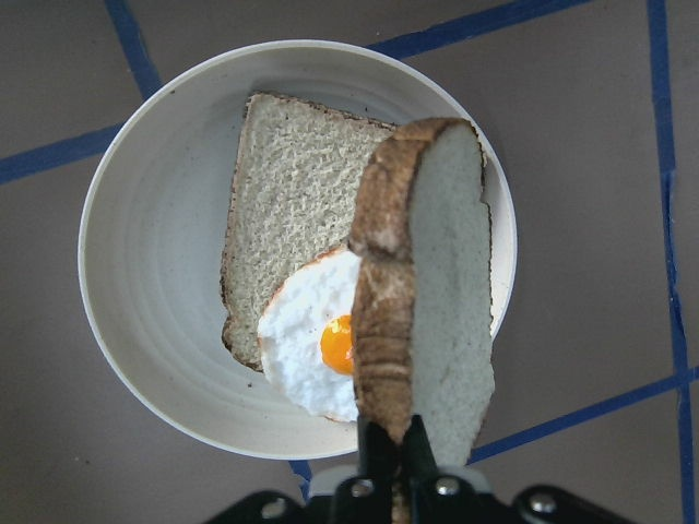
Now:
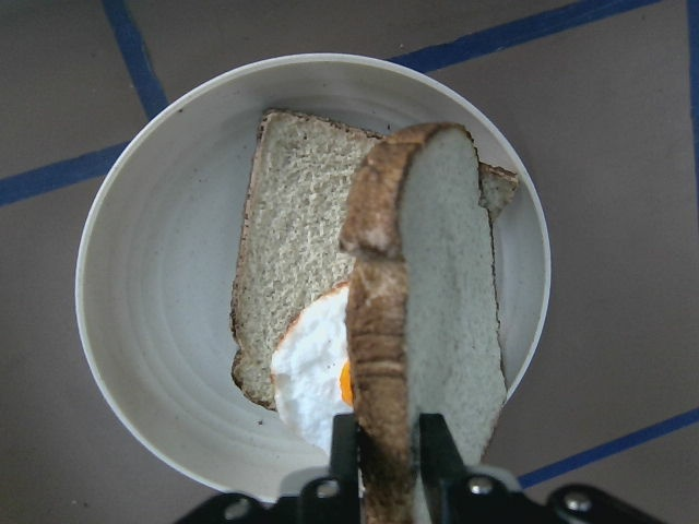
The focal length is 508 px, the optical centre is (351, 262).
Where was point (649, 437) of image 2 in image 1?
[617, 406]
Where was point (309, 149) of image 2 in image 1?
[291, 128]
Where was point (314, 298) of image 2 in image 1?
[297, 268]
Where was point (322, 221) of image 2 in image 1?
[304, 196]
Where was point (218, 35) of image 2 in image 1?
[208, 23]
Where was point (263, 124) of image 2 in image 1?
[248, 105]
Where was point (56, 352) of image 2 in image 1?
[60, 317]
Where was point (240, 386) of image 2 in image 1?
[230, 349]
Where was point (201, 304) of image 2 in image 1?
[193, 273]
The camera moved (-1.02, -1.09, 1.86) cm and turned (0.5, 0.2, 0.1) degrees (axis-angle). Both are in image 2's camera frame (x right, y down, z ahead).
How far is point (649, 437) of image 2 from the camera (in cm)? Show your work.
In image 1: (617, 406)
Lens distortion: small
Corrected for the turn = (617, 406) rotated by (-0.5, -0.2, -0.1) degrees = (616, 410)
Shift in x = 616 − 649 = -33 px
Pixels from centre = 616 − 351 = 265 px
Depth = (focal length × move right − pixels from centre × move ahead) ÷ shift = (508 × (-1.02) − 265 × 1.86) ÷ (-33) = (-518.16 − 492.9) ÷ (-33) = -1011.06 ÷ (-33) = 30.6 cm
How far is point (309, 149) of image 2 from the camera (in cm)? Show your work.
In image 1: (291, 128)
Lens distortion: small
Corrected for the turn = (291, 128) rotated by (-0.5, -0.2, -0.1) degrees = (289, 133)
Shift in x = 289 − 309 = -20 px
Pixels from centre = 289 − 351 = -62 px
Depth = (focal length × move right − pixels from centre × move ahead) ÷ shift = (508 × (-1.02) − (-62) × 1.86) ÷ (-20) = (-518.16 − (-115.32)) ÷ (-20) = -402.84 ÷ (-20) = 20.1 cm
